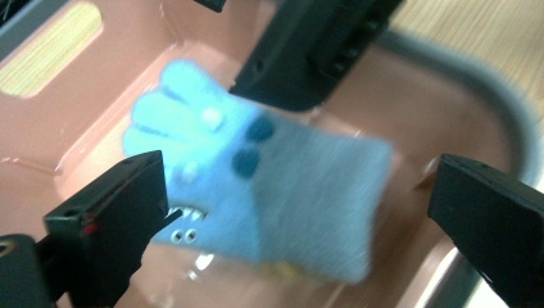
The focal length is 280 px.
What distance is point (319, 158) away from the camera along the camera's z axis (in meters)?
0.117

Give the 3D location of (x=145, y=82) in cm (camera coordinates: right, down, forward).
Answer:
(-11.3, -6.4, 24.8)

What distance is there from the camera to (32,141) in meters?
0.207

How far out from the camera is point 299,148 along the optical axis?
12.4cm

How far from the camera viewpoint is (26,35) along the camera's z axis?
0.177m

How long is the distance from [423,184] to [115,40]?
24.7 centimetres

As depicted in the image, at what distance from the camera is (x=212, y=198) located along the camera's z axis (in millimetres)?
126

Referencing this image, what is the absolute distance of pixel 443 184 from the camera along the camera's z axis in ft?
0.277

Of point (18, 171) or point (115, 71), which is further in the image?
point (115, 71)

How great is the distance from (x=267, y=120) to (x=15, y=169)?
0.194 metres

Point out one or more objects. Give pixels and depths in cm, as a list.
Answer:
- fuzzy light-blue glove [269, 187]: 12.1 cm

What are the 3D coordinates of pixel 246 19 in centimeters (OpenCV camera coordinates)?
(-1.6, -8.6, 17.7)

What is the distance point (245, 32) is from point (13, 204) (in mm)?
184

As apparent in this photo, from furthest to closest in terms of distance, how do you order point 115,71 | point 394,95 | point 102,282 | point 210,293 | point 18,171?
1. point 115,71
2. point 18,171
3. point 210,293
4. point 394,95
5. point 102,282

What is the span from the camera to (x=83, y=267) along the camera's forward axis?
57 millimetres

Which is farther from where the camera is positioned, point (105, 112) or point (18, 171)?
point (105, 112)

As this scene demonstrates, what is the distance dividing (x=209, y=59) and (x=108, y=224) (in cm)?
20.9

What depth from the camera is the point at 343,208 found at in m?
0.106
